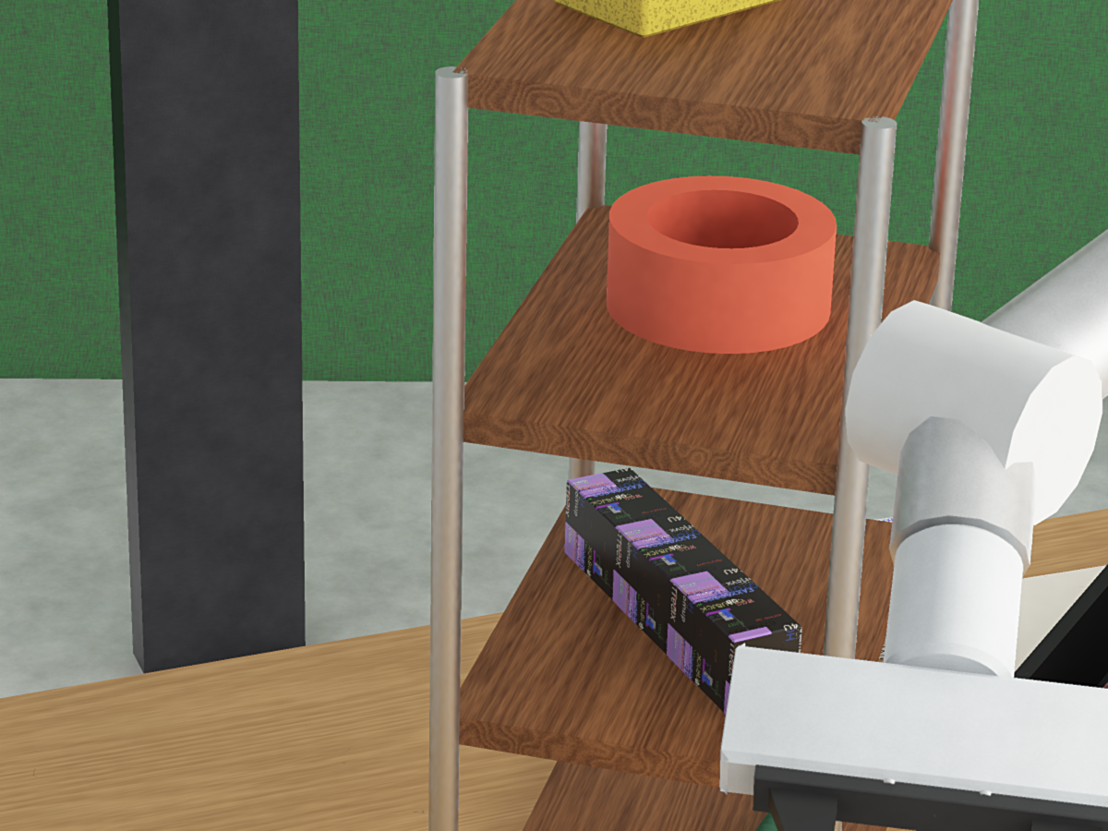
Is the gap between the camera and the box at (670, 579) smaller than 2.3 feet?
No.
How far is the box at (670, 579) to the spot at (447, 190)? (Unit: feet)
About 0.9 feet apart.
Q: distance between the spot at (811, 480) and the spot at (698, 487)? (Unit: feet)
It's about 8.7 feet.
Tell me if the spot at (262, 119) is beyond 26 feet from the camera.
No.
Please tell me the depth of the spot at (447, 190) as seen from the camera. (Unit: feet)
Close to 4.7 feet.
